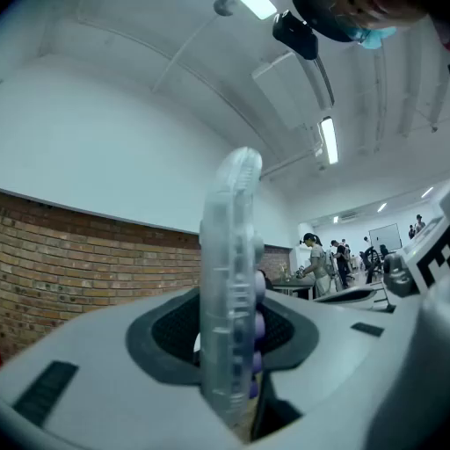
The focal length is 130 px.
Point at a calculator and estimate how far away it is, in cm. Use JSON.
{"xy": [230, 290], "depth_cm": 7.4}
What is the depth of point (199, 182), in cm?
131.8
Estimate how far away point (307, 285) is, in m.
1.54
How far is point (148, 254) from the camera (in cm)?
95.8
